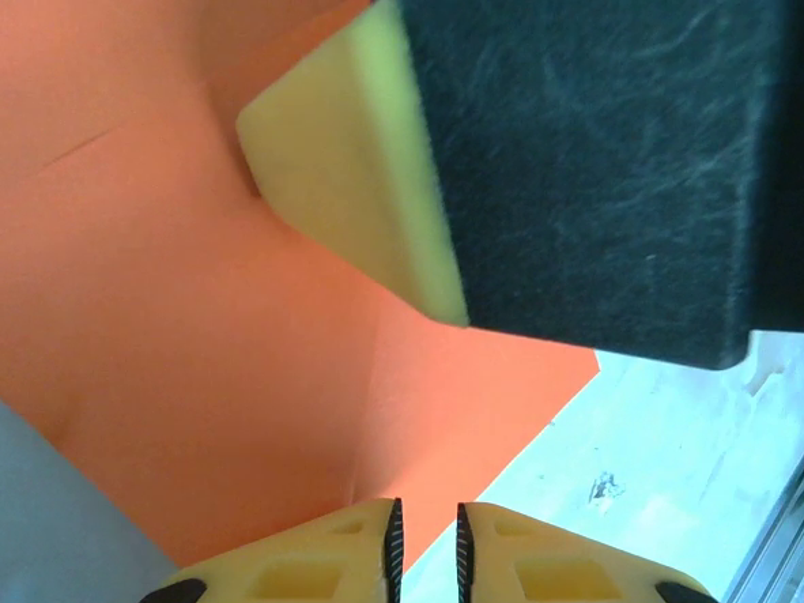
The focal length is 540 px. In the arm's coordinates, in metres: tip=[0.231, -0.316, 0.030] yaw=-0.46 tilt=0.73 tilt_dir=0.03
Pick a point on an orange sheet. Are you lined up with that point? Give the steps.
Orange sheet: at (240, 388)
Going straight down, the gripper lands at: (382, 496)
Gap right in the image ≈ -0.026 m
Gap up in the image ≈ 0.026 m
Image right, in the arm's axes = (cos(yaw), sin(yaw)) = (cos(-0.46), sin(-0.46)) = (0.896, -0.444)
Image up, in the arm's axes = (-sin(yaw), cos(yaw)) = (0.444, 0.896)
Move = gap right * image right + gap up * image up = -0.026 * (0.896, -0.444) + 0.026 * (0.444, 0.896) = (-0.012, 0.035) m
New position = tip + move = (0.231, -0.316) + (-0.012, 0.035) = (0.219, -0.281) m
Length of the move = sqrt((-0.012)^2 + 0.035^2) = 0.037 m
Lined up (within 0.02 m)? 0.037 >= 0.02, so no
